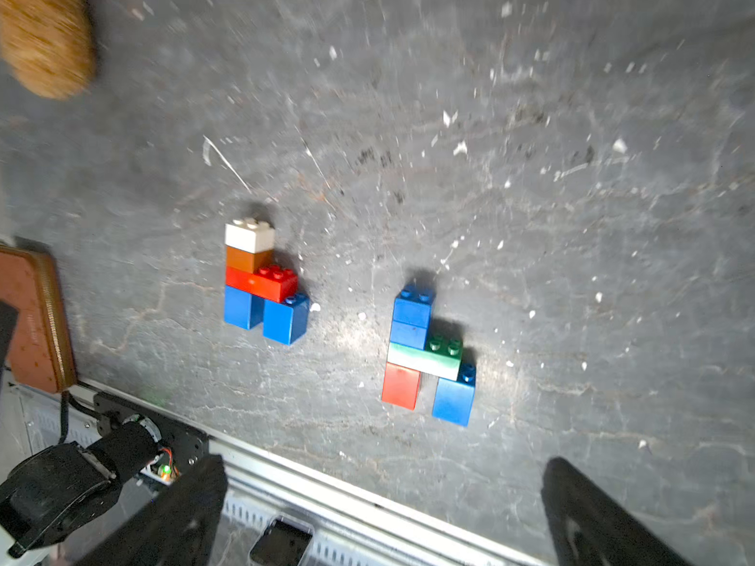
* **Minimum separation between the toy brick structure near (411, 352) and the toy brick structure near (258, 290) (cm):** 9 centimetres
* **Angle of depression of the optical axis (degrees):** 67°
